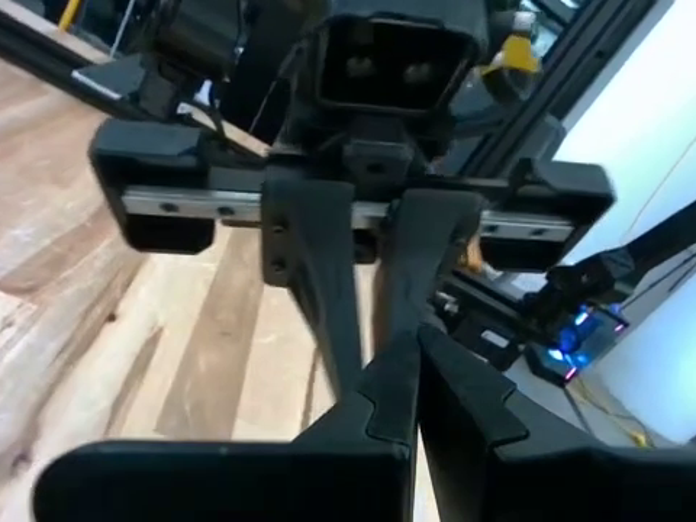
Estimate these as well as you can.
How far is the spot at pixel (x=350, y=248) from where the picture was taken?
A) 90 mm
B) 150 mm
B
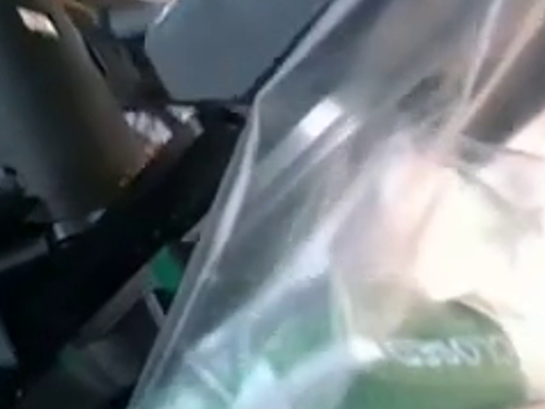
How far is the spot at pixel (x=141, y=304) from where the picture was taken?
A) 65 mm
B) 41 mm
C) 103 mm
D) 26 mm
C
